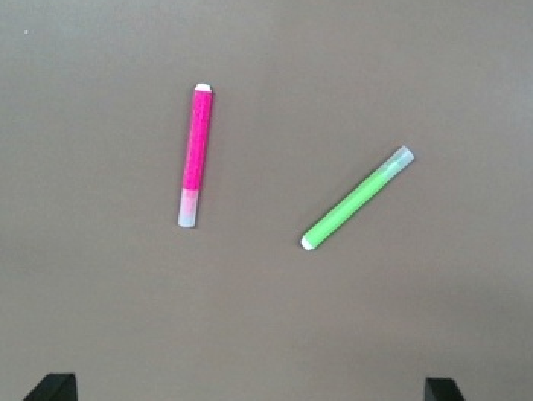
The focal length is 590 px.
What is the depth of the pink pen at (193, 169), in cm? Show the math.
Real size ≈ 13.4 cm
Endpoints: (186, 227), (204, 84)
Size in the image = √((204 − 186)² + (227 − 84)²) = 144 px
Depth = focal length × real size / size in the image = 590 × 13.4 / 144 = 54.9 cm
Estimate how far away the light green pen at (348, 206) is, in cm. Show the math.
Real size ≈ 13.3 cm
Endpoints: (303, 247), (409, 151)
Size in the image = √((409 − 303)² + (247 − 151)²) = 143 px
Depth = focal length × real size / size in the image = 590 × 13.3 / 143 = 54.9 cm
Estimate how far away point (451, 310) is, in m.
0.569
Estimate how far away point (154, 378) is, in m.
0.582
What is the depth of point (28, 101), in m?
0.548
